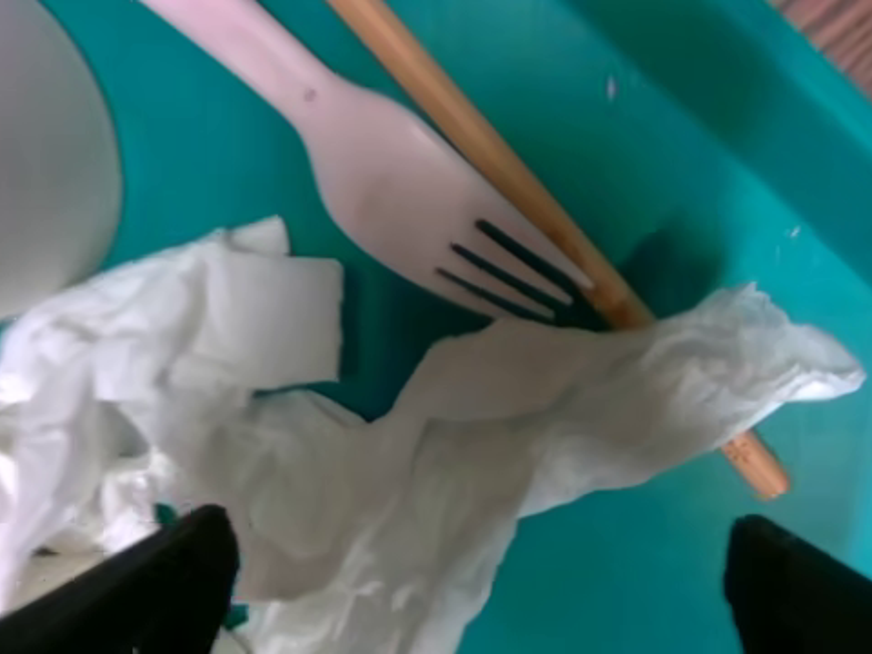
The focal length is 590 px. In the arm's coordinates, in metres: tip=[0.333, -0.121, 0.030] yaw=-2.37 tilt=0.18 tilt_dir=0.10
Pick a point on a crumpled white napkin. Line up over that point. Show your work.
Crumpled white napkin: pixel (444, 453)
Going straight down, the gripper lands at: (486, 501)
Offset right in the picture ≈ -0.009 m
Offset up in the picture ≈ 0.006 m
Picture right, in the arm's axes = (cos(yaw), sin(yaw)) = (cos(-2.37), sin(-2.37)) = (-0.717, -0.697)
Picture up, in the arm's axes = (-sin(yaw), cos(yaw)) = (0.697, -0.717)
Move = offset right × picture right + offset up × picture up = -0.009 × (-0.717, -0.697) + 0.006 × (0.697, -0.717) = (0.011, 0.002) m
Target = tip + move = (0.333, -0.121) + (0.011, 0.002) = (0.344, -0.119) m
Distance to move = √(0.011² + 0.002²) = 0.011 m
Lined up to begin with (within 0.02 m)? 0.011 < 0.02, so yes
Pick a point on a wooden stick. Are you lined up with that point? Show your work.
Wooden stick: pixel (465, 135)
Going straight down, the gripper lands at: (486, 501)
Offset right in the picture ≈ -0.006 m
Offset up in the picture ≈ 0.061 m
Picture right, in the arm's axes = (cos(yaw), sin(yaw)) = (cos(-2.37), sin(-2.37)) = (-0.717, -0.697)
Picture up, in the arm's axes = (-sin(yaw), cos(yaw)) = (0.697, -0.717)
Move = offset right × picture right + offset up × picture up = -0.006 × (-0.717, -0.697) + 0.061 × (0.697, -0.717) = (0.047, -0.040) m
Target = tip + move = (0.333, -0.121) + (0.047, -0.040) = (0.380, -0.161) m
Distance to move = √(0.047² + (-0.040)²) = 0.062 m
Lined up (within 0.02 m)? 0.062 ≥ 0.02, so no
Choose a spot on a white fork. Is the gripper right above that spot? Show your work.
White fork: pixel (384, 173)
Going straight down, the gripper lands at: (486, 501)
Offset right in the picture ≈ -0.018 m
Offset up in the picture ≈ 0.056 m
Picture right, in the arm's axes = (cos(yaw), sin(yaw)) = (cos(-2.37), sin(-2.37)) = (-0.717, -0.697)
Picture up, in the arm's axes = (-sin(yaw), cos(yaw)) = (0.697, -0.717)
Move = offset right × picture right + offset up × picture up = -0.018 × (-0.717, -0.697) + 0.056 × (0.697, -0.717) = (0.052, -0.028) m
Target = tip + move = (0.333, -0.121) + (0.052, -0.028) = (0.385, -0.149) m
Distance to move = √(0.052² + (-0.028)²) = 0.059 m
Lined up (within 0.02 m)? 0.059 ≥ 0.02, so no
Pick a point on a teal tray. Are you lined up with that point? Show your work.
Teal tray: pixel (862, 311)
Going straight down, the gripper lands at: (486, 501)
Offset right in the picture ≈ 0.067 m
Offset up in the picture ≈ 0.031 m
Picture right, in the arm's axes = (cos(yaw), sin(yaw)) = (cos(-2.37), sin(-2.37)) = (-0.717, -0.697)
Picture up, in the arm's axes = (-sin(yaw), cos(yaw)) = (0.697, -0.717)
Move = offset right × picture right + offset up × picture up = 0.067 × (-0.717, -0.697) + 0.031 × (0.697, -0.717) = (-0.026, -0.069) m
Target = tip + move = (0.333, -0.121) + (-0.026, -0.069) = (0.307, -0.190) m
Distance to move = √((-0.026)² + (-0.069)²) = 0.074 m
Lined up (within 0.02 m)? 0.074 ≥ 0.02, so no
